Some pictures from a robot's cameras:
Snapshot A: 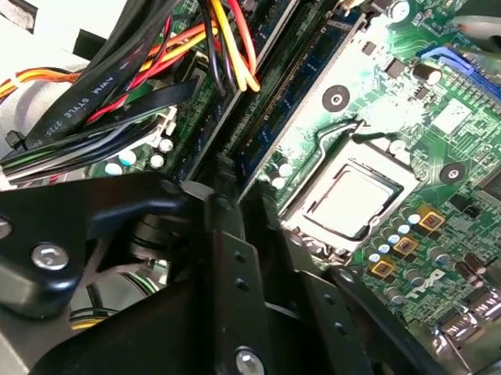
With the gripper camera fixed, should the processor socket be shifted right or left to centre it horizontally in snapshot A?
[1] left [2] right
[1] left

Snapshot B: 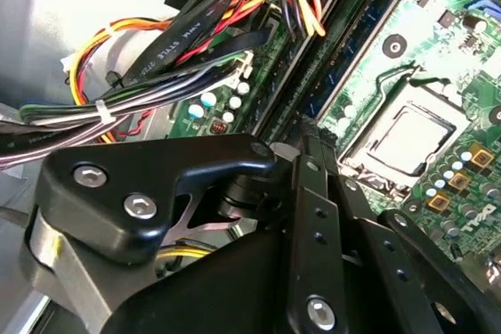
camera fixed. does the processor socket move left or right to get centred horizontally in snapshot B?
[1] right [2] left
[2] left

